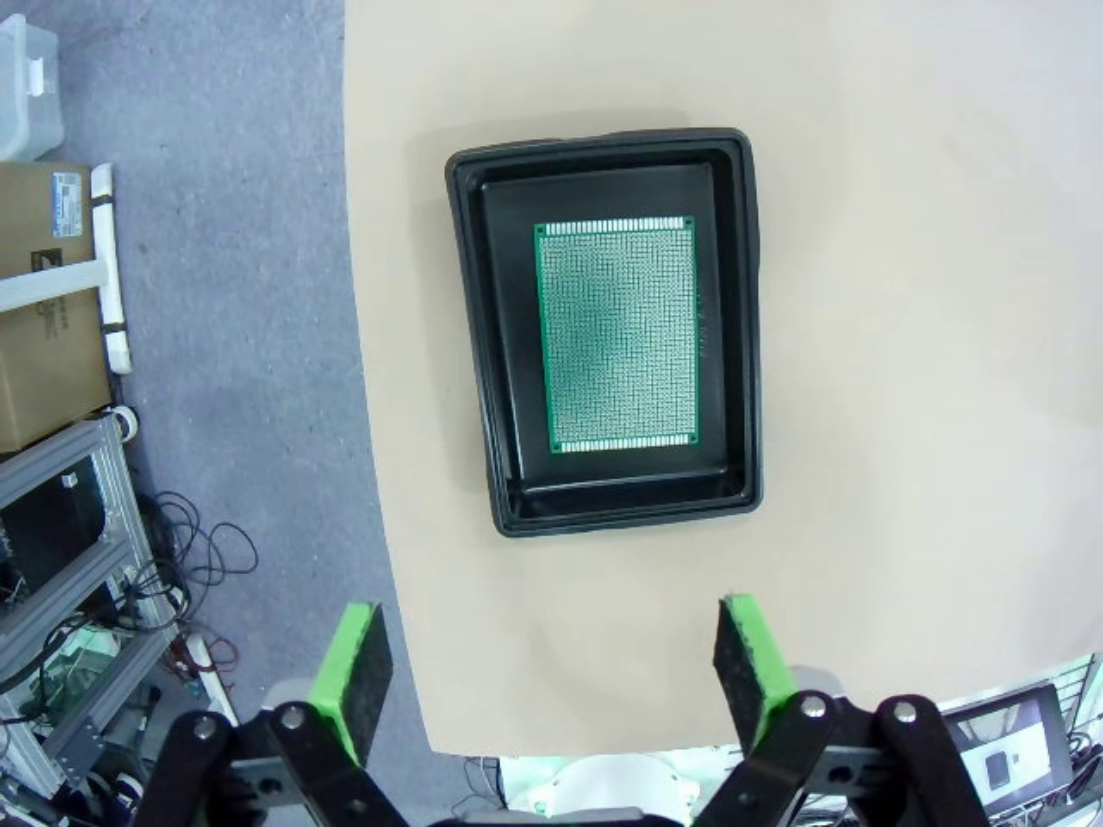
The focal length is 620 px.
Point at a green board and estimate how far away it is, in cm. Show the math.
Pixel: (619, 335)
Edges: (613, 220), (629, 448)
Apparent span = sqrt((629 - 613)^2 + (448 - 220)^2) = 229 px
Actual span ≈ 11.9 cm
Depth = focal length * actual span / apparent span = 620 * 11.9 / 229 = 32.2 cm
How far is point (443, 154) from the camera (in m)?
0.286
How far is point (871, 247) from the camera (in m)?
0.295
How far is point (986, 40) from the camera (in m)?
0.250
